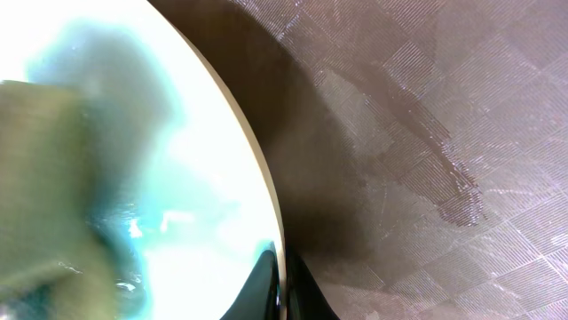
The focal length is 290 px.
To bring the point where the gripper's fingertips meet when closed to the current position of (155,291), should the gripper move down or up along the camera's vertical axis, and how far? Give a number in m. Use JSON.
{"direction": "down", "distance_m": 0.027}

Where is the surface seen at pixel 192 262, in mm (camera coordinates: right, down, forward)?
(-38, 44, 123)

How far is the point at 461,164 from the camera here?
0.073 m

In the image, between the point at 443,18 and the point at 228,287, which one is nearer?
the point at 443,18

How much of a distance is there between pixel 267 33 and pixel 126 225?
0.105 meters

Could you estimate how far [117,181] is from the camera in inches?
4.90

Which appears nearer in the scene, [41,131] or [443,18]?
[443,18]

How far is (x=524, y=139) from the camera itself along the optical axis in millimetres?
67

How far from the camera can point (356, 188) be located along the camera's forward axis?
3.32 inches

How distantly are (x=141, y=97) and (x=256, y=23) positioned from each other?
0.055m

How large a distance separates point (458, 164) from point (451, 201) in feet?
0.034

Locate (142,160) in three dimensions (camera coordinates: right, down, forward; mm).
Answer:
(-57, 1, 117)

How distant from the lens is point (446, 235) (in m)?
0.079

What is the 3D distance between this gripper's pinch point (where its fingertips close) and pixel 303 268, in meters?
0.018

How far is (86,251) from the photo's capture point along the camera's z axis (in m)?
0.126

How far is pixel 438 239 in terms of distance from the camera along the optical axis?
80 millimetres

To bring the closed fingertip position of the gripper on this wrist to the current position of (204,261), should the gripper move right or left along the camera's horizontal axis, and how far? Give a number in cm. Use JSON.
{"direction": "left", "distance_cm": 3.2}

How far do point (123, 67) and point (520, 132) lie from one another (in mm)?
124

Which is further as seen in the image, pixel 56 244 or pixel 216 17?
pixel 56 244

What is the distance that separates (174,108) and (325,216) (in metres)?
0.065

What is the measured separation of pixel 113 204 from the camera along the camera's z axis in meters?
0.128

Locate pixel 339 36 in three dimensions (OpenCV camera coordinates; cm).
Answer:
(1.5, -3.1, 7.4)

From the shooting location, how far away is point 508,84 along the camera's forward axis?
0.065 metres

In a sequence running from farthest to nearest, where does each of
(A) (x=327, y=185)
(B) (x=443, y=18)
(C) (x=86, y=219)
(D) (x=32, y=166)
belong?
(C) (x=86, y=219), (D) (x=32, y=166), (A) (x=327, y=185), (B) (x=443, y=18)

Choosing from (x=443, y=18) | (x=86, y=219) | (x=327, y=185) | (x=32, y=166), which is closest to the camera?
(x=443, y=18)

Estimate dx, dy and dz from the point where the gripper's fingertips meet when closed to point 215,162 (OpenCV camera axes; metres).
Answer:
(-0.024, -0.034, 0.009)

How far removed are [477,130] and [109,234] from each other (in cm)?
14.7
